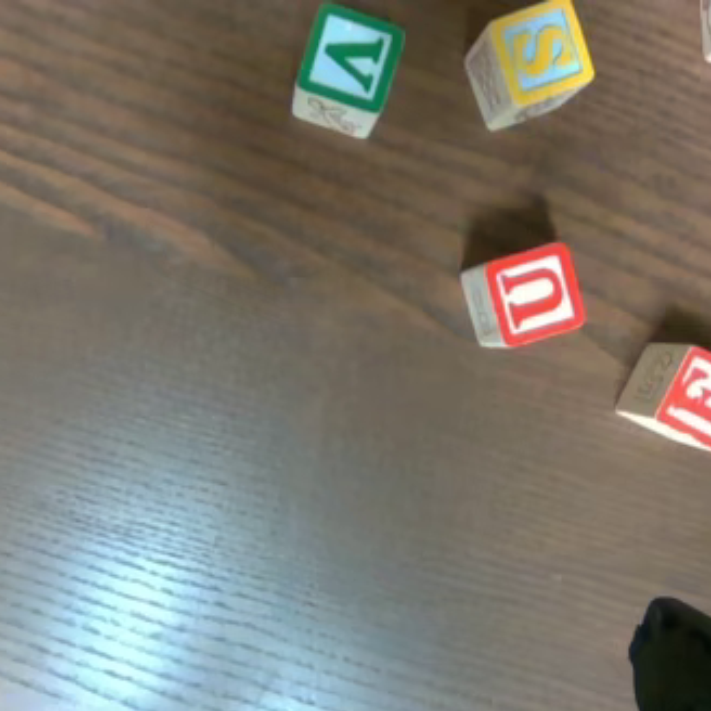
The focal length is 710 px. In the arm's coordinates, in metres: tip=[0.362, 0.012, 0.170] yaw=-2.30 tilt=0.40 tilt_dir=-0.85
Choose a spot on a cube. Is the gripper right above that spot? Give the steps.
Cube: at (527, 57)
Where the gripper would land: (262, 453)
Offset right in the image ≈ 0.087 m
Offset up in the image ≈ 0.140 m
Image right, in the arm's axes = (cos(yaw), sin(yaw)) = (cos(-2.30), sin(-2.30)) = (-0.666, -0.746)
Image up, in the arm's axes = (-sin(yaw), cos(yaw)) = (0.746, -0.666)
Move = offset right × image right + offset up × image up = 0.087 × (-0.666, -0.746) + 0.140 × (0.746, -0.666) = (0.046, -0.158) m
Target = tip + move = (0.362, 0.012) + (0.046, -0.158) = (0.408, -0.146) m
Distance to move = √(0.046² + (-0.158)²) = 0.165 m
Lined up (within 0.02 m)? 0.165 ≥ 0.02, so no
